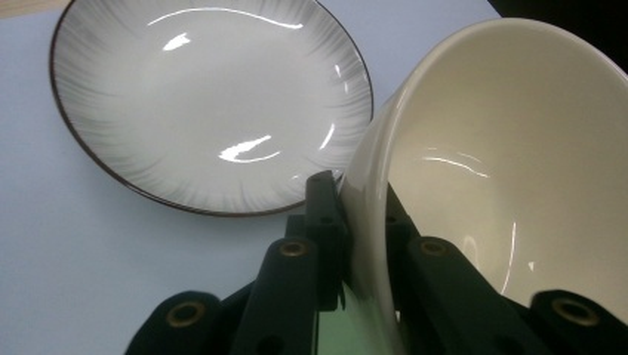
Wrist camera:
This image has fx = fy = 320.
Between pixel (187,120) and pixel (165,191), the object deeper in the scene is pixel (187,120).
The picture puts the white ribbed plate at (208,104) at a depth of 201mm.
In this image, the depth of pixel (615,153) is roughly 99mm.
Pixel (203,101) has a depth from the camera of 201mm.
